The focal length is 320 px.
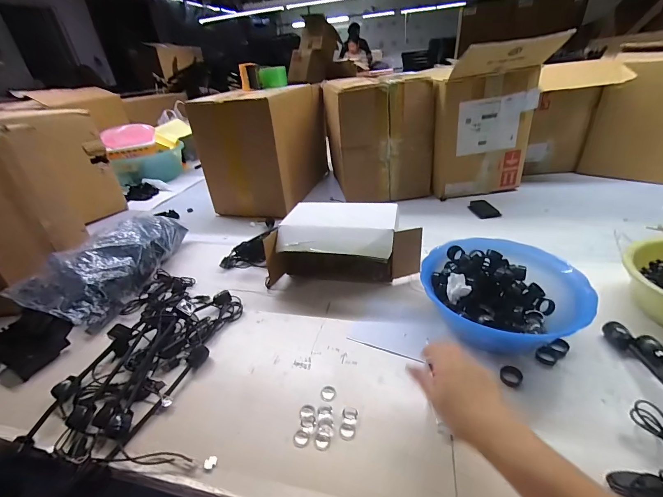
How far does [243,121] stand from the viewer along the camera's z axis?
2.847 ft

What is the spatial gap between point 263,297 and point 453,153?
694 millimetres

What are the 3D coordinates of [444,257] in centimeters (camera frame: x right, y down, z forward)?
(21.0, 1.7, 58.7)

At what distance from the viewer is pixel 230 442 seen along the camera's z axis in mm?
419

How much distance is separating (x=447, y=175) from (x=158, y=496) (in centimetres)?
116.7

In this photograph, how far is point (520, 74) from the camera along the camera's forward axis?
0.833 metres

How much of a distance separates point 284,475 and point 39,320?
61.5cm

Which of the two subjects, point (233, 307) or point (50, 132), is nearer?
point (233, 307)

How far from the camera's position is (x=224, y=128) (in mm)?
894

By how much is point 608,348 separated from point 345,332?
1.331 ft

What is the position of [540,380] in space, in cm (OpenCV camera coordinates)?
(30.1, 19.0, 45.5)

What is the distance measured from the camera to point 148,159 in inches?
53.55

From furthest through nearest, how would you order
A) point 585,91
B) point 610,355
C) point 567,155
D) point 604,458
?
point 567,155 → point 585,91 → point 610,355 → point 604,458

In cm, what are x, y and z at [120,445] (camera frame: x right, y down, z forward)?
(-28.3, 26.4, 42.4)

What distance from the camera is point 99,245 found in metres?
0.752

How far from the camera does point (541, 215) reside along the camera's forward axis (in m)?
0.889

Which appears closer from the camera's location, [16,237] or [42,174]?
[16,237]

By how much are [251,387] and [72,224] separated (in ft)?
2.310

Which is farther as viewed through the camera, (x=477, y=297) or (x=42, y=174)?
(x=42, y=174)

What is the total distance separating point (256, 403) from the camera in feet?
1.534

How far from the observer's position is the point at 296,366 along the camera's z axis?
51.4 cm

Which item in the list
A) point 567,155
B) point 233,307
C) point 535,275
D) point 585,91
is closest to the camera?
point 535,275

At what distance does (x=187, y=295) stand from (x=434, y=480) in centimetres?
55.7
